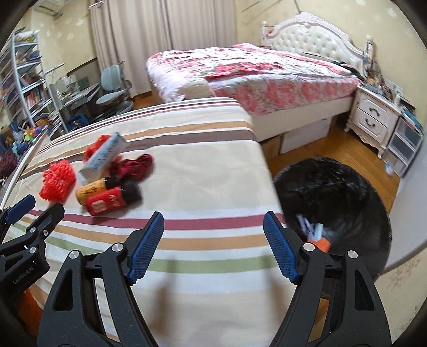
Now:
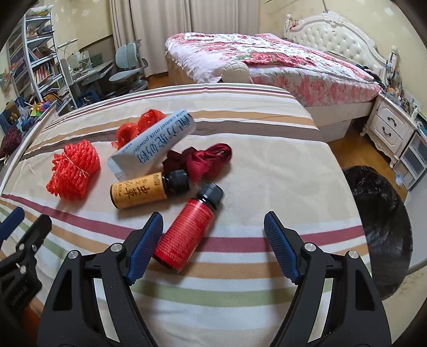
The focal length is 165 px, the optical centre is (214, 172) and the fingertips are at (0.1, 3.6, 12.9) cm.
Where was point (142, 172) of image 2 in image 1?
[96, 178]
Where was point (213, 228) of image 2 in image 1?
[126, 213]
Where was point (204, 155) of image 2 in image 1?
[132, 163]
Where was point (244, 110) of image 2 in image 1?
[182, 124]
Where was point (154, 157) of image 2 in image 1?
[101, 167]
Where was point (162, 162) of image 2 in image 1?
[108, 170]
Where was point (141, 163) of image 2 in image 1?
[94, 173]
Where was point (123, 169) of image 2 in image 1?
[86, 178]
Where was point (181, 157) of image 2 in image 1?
[117, 166]
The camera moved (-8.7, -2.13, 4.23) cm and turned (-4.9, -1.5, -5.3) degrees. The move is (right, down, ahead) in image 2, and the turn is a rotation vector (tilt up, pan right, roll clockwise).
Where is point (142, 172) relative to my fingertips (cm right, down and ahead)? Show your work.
Same point in image 1: (96, 178)
Lens distortion: too large to triangulate
Depth ≈ 13.9 cm
Right of the camera ≈ -6.4 cm
Down from the camera ≈ 0.0 cm
From the fingertips = (right, down, depth) - fingertips = (-6.4, 0.0, 13.9) - (0.1, 3.6, 12.9) = (-6.5, -3.6, 1.0) cm
Is that point where the fingertips would close? no
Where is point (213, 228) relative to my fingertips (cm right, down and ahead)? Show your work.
Same point in image 1: (126, 213)
Lens distortion: too large to triangulate
Depth ≈ 12.2 cm
Right of the camera ≈ 0.0 cm
Down from the camera ≈ 4.3 cm
From the fingertips = (right, down, depth) - fingertips = (0.0, 4.3, 12.2) - (0.1, 3.6, 12.9) = (-0.1, 0.7, -0.7) cm
Is that point where the fingertips would close? yes
